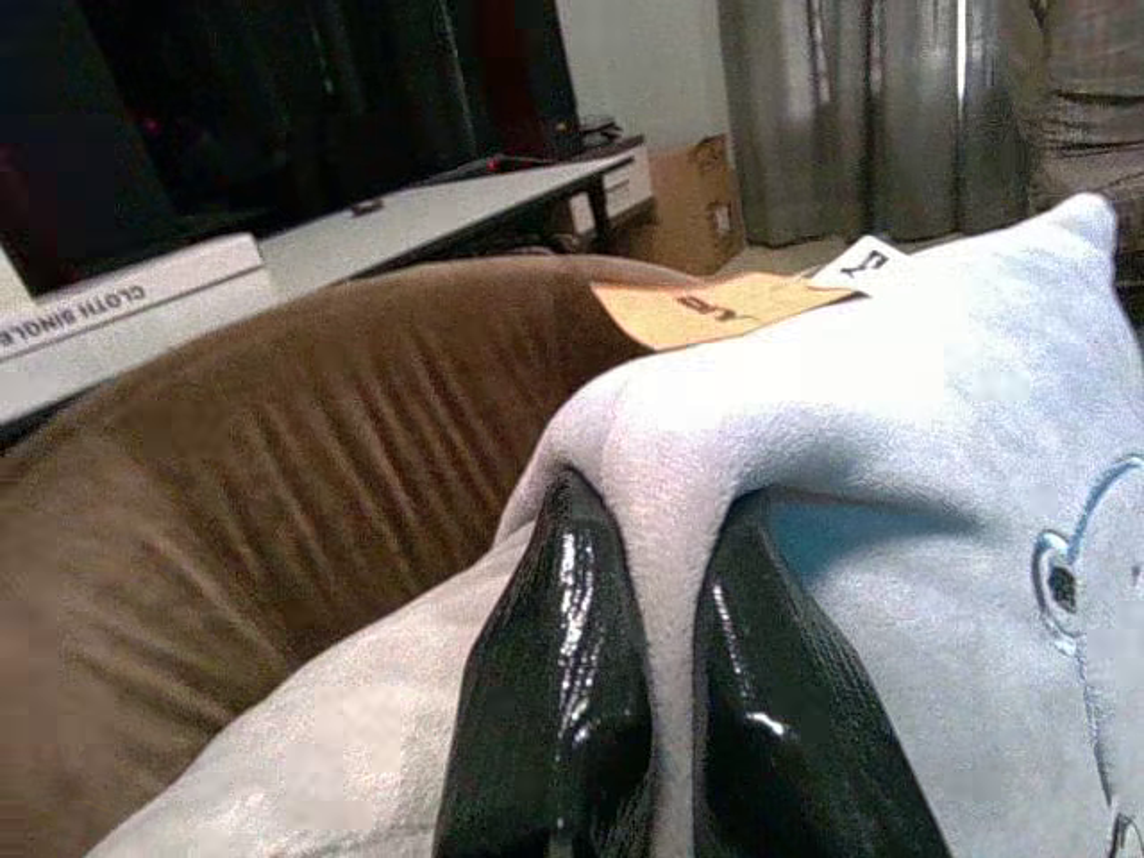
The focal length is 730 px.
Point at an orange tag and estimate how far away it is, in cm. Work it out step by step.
Location: (662, 317)
Edge pixels: (612, 317), (824, 304)
Apparent size = √((824 - 612)² + (317 - 304)²) = 212 px
Actual size ≈ 4.7 cm
Distance = focal length × actual size / apparent size = 730 × 4.7 / 212 = 16.2 cm
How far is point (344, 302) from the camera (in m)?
0.78
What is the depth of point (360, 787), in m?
0.08
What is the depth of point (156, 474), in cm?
66.4
